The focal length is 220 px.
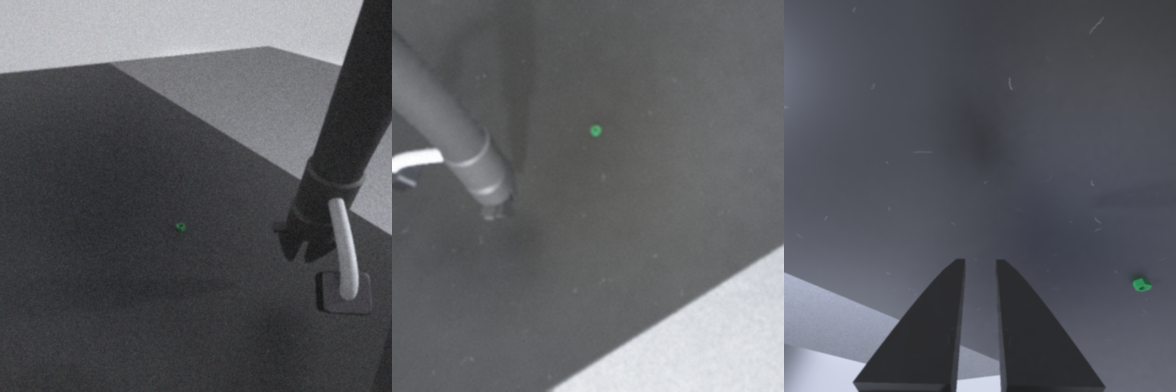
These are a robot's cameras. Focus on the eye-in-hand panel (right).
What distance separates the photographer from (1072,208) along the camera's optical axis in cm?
15.5

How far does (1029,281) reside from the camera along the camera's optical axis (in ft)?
0.736

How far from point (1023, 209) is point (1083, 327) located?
25.9 cm

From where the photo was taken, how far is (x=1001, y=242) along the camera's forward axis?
183 mm

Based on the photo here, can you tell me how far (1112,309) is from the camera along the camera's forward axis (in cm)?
26.6

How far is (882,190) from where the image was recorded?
0.482 ft

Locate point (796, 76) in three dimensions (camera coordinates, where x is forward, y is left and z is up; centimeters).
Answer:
(10.2, 8.6, 5.6)

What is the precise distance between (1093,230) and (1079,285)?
89 millimetres

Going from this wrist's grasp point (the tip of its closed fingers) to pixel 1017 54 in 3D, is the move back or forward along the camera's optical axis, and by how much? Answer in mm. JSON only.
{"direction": "back", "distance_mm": 27}

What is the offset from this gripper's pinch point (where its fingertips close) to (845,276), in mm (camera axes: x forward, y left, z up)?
(102, 139, -44)

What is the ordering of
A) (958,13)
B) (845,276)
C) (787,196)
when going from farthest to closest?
(845,276), (787,196), (958,13)

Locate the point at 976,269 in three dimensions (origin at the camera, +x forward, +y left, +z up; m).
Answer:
(0.211, 0.004, -0.071)

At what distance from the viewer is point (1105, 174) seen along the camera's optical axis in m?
0.135

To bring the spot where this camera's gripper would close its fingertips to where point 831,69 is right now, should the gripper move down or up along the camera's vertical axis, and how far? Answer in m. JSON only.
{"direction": "up", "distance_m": 0.096}

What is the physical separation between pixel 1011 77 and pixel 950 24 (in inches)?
1.30

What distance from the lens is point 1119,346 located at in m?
0.364

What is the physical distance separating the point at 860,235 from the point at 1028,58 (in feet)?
0.568

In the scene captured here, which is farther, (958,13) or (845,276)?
(845,276)

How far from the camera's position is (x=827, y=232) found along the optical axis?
0.178m

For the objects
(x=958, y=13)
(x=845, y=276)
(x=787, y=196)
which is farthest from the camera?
(x=845, y=276)

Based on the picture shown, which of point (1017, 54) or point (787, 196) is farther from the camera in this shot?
point (787, 196)

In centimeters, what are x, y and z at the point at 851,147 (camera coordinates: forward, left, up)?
(12.6, 7.4, 2.8)

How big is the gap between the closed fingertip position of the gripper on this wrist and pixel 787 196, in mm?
143

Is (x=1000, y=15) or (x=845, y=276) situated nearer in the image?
(x=1000, y=15)

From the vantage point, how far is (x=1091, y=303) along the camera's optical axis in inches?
10.10

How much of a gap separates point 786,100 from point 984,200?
0.120 meters
